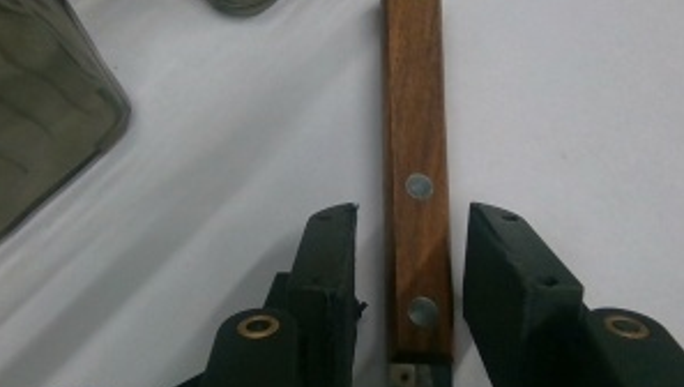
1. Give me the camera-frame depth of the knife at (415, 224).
9.1 cm
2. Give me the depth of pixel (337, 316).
7.1 cm
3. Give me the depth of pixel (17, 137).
10.2 cm
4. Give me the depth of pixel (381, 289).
10.4 cm
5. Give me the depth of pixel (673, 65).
13.6 cm
